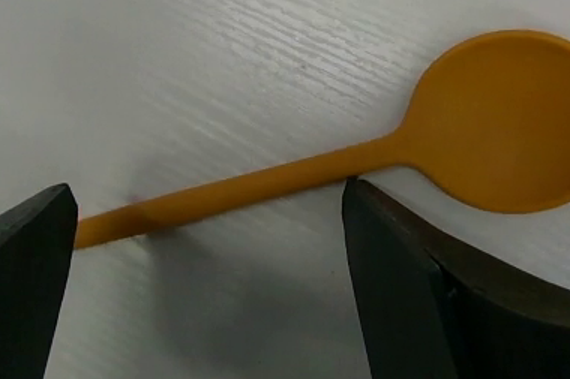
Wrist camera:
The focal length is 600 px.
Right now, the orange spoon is 2.9 inches from the gripper tips.
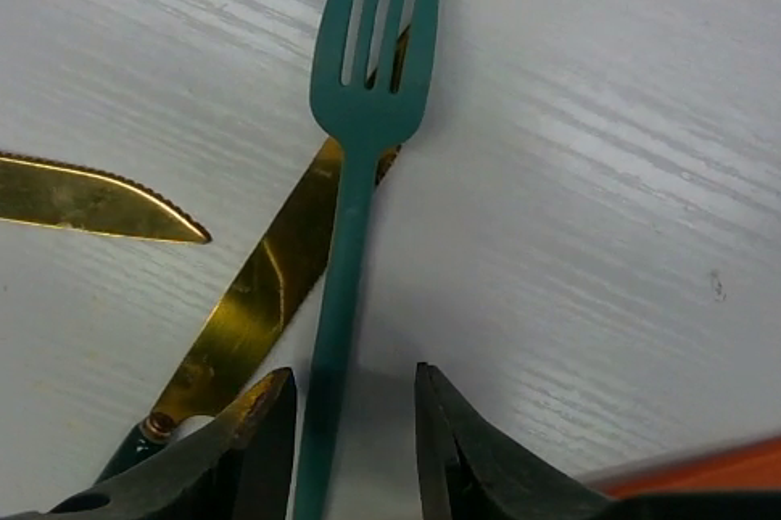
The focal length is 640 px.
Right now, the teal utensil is 2.4 inches from the gripper tips.
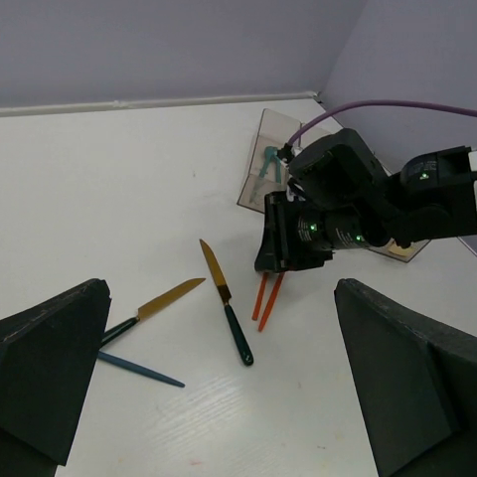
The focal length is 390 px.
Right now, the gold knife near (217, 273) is 14.9 inches from the gripper tips.
